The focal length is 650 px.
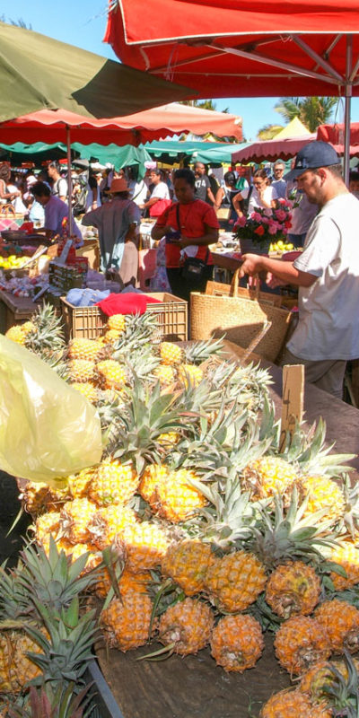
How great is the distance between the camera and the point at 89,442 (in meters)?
2.15

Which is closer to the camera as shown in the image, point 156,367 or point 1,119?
point 156,367

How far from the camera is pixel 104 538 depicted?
6.77 ft

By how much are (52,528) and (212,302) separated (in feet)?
7.70

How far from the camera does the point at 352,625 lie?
1763mm

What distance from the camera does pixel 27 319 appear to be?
5.66 meters

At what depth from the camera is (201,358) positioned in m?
3.65

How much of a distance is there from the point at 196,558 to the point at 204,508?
186 millimetres

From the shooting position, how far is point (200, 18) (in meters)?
3.80

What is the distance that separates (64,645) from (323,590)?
758 millimetres

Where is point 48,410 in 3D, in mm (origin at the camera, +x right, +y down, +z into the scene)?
(-429, 169, 2123)

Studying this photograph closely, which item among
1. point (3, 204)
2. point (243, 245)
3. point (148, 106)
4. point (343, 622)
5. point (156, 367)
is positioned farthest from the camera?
point (3, 204)

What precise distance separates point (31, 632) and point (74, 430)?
0.63m

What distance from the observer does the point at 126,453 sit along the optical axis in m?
2.29

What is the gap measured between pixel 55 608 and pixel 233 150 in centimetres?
1776

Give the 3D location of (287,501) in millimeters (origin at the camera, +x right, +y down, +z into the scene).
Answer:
(338, 445, 2021)

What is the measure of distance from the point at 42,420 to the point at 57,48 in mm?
4278

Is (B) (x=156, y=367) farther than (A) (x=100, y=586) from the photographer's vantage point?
Yes

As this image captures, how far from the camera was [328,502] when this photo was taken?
202cm

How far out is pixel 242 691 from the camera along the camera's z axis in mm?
1680

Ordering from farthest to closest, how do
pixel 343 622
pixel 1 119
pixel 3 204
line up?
1. pixel 3 204
2. pixel 1 119
3. pixel 343 622

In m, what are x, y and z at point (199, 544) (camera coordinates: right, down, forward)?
(0.06, 0.55, 1.93)

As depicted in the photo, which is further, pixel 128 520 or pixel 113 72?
pixel 113 72
